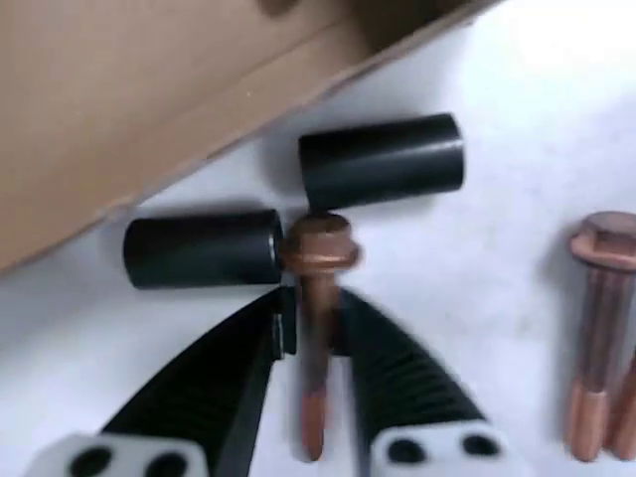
Out of pixel column 169, row 380 and pixel column 255, row 55, which is closer in? Format: JSON -> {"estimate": "pixel column 169, row 380"}
What distance separates pixel column 105, row 153 from the camera? In meters, please. Format: JSON -> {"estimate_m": 0.136}
Pixel column 340, row 425 vs pixel column 66, row 119: is the first one farther from the camera? Format: JSON -> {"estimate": true}
Depth to pixel column 324, row 334, please. In meters, please. Format: JSON -> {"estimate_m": 0.134}
Depth reading at pixel column 318, row 268? In meters, please. Format: JSON -> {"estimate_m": 0.125}
Next, the distance between pixel column 66, row 119 and pixel column 318, row 268. In meters, please. Format: JSON -> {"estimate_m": 0.087}
Please give distance of pixel column 255, row 55 from pixel column 324, row 334. In meters, please. Format: JSON -> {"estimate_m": 0.083}
